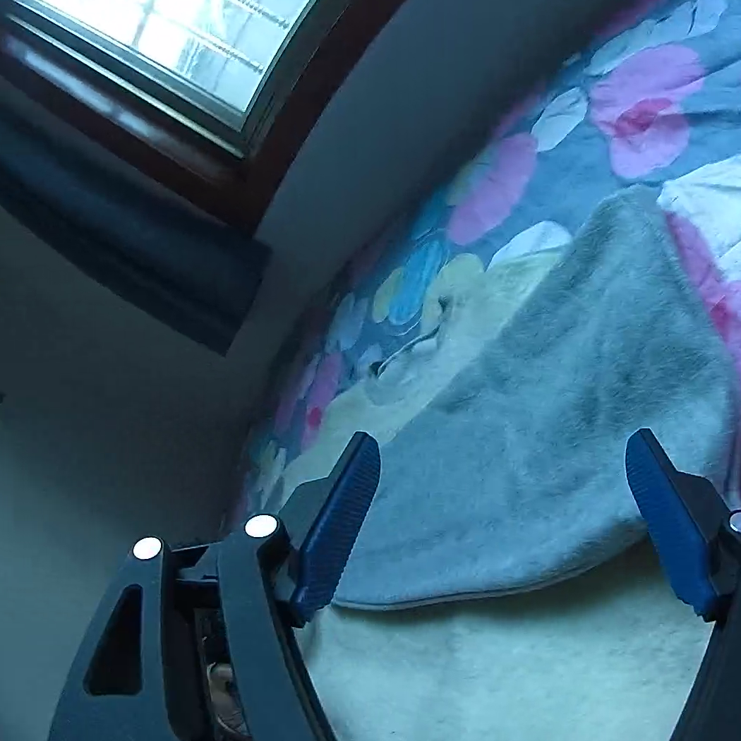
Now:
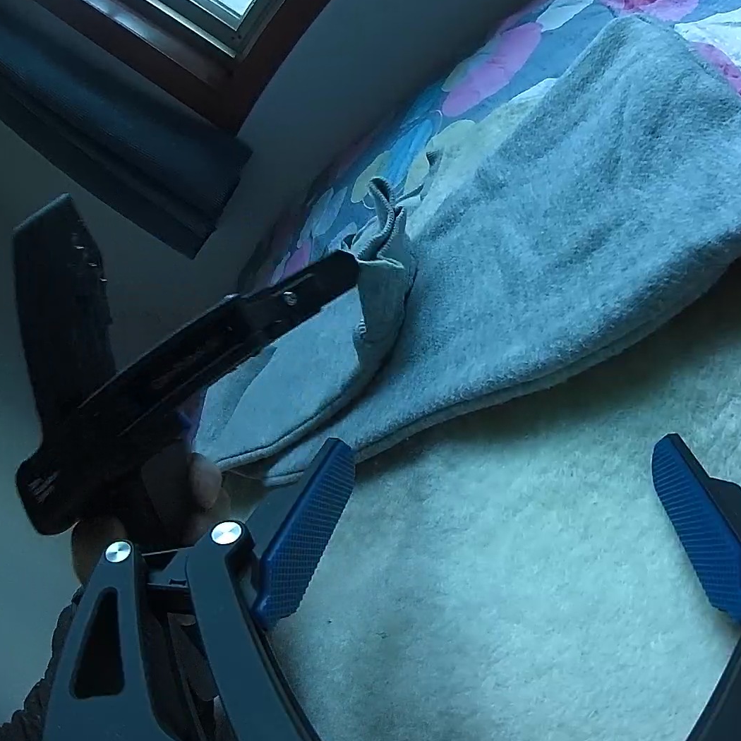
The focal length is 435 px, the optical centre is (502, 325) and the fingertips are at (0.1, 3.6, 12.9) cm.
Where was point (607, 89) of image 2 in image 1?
[594, 299]
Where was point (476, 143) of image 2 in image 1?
[481, 302]
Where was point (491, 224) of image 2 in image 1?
[497, 421]
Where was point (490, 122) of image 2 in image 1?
[493, 279]
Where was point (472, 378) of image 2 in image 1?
[476, 577]
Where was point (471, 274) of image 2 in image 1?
[482, 470]
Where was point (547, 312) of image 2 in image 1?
[536, 535]
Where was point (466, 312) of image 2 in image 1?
[479, 509]
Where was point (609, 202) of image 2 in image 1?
[588, 447]
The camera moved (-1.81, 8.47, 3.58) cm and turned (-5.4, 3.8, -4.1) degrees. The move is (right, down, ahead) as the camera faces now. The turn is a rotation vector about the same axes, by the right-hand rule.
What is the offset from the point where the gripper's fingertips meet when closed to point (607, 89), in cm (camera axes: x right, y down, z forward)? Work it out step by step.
Match in image 1: (594, 299)
Lens distortion: too large to triangulate
Estimated depth ≈ 18.7 cm
Right of the camera ≈ 5.1 cm
Down from the camera ≈ -11.6 cm
From the fingertips = (right, down, depth) - fingertips = (5.1, -11.6, 18.7) - (0.1, 3.6, 12.9) = (5.0, -15.2, 5.8) cm
Would the fingertips close on that exact spot? no
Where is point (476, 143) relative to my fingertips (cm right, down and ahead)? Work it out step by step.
Match in image 1: (481, 302)
Lens distortion: too large to triangulate
Estimated depth ≈ 31.3 cm
Right of the camera ≈ -2.1 cm
Down from the camera ≈ -14.0 cm
From the fingertips = (right, down, depth) - fingertips = (-2.1, -14.0, 31.3) - (0.1, 3.6, 12.9) = (-2.2, -17.6, 18.4) cm
Would the fingertips close on that exact spot? no
